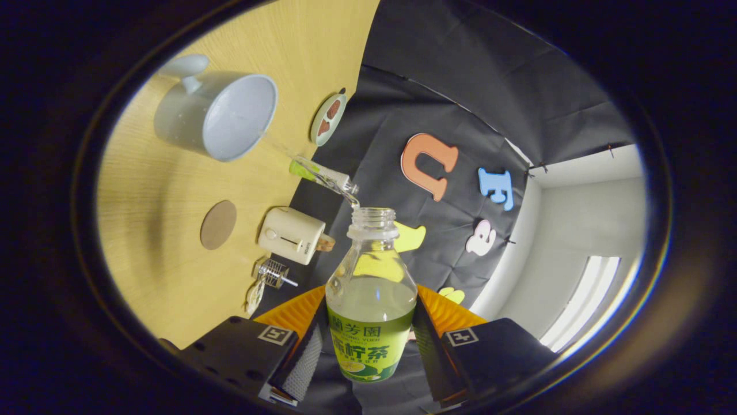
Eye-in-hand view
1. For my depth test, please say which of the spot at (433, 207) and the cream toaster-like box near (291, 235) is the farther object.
spot at (433, 207)
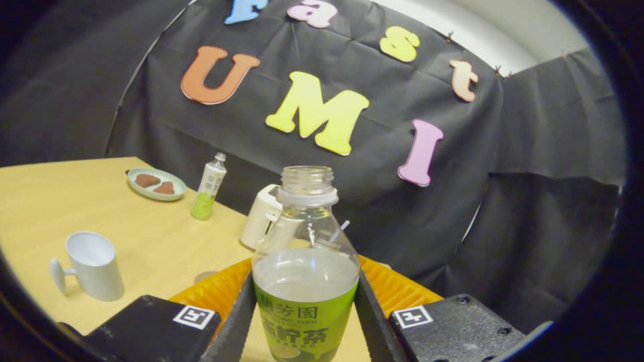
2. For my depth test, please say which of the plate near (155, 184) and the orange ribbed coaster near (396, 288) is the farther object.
plate
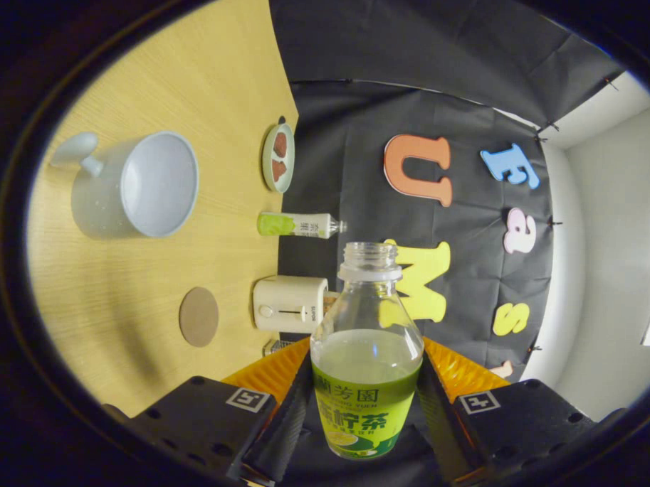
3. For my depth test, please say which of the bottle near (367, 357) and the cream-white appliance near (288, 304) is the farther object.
cream-white appliance
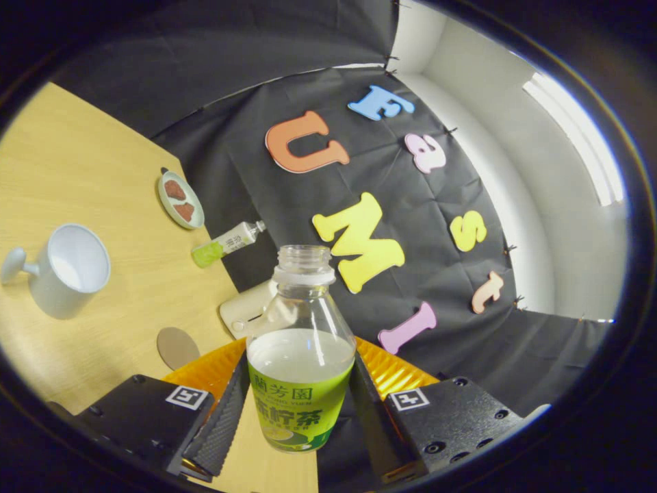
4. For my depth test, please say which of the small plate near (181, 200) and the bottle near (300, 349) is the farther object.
small plate
